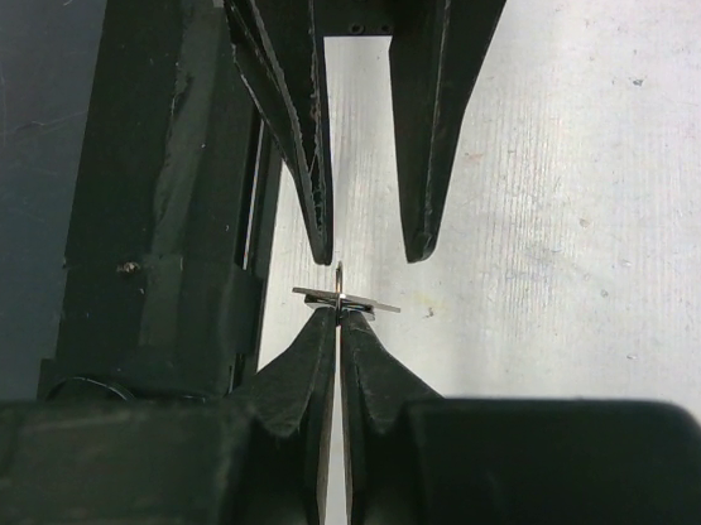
Which is more close to camera, pixel (x=259, y=220) or pixel (x=634, y=206)?
Pixel (x=634, y=206).
In this image, is pixel (x=135, y=395) over 57cm away from the camera? (yes/no)
No.
Please tell me the depth of pixel (x=529, y=129) as seen from the camera.
31.1cm.
Distance, pixel (x=654, y=19) to pixel (x=135, y=395)?
41.2cm.
From where the camera sits, does pixel (x=267, y=394) lie nearer than pixel (x=143, y=222)? (yes/no)
Yes.
At what distance from the camera does pixel (x=654, y=19) appear?
30.6cm.
